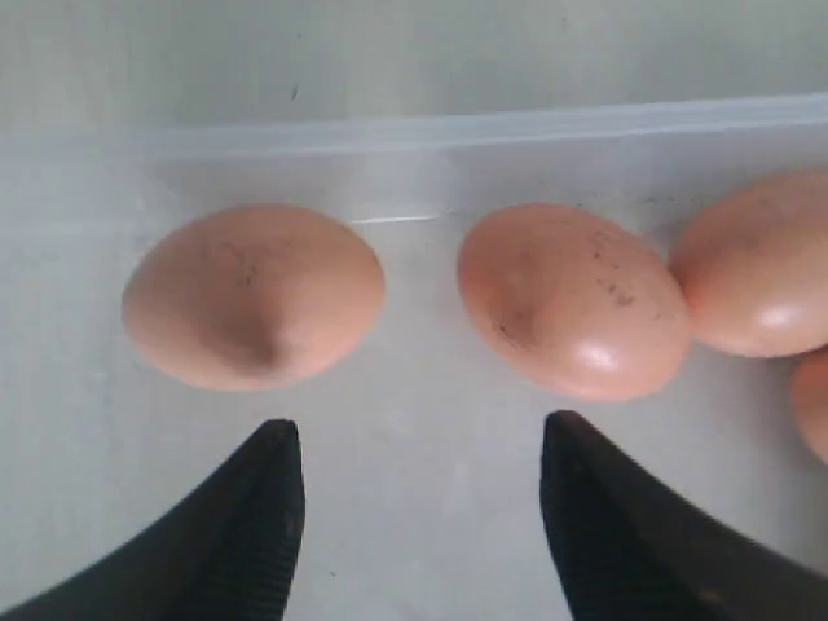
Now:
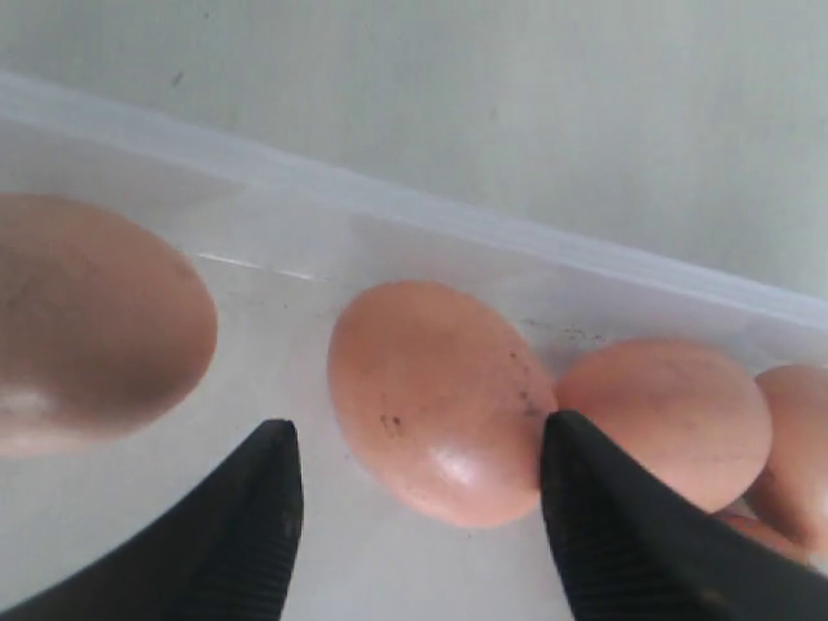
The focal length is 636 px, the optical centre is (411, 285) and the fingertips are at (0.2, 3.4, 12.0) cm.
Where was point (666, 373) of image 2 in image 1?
[763, 212]
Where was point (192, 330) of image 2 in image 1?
[365, 277]
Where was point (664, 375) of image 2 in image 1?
[760, 216]
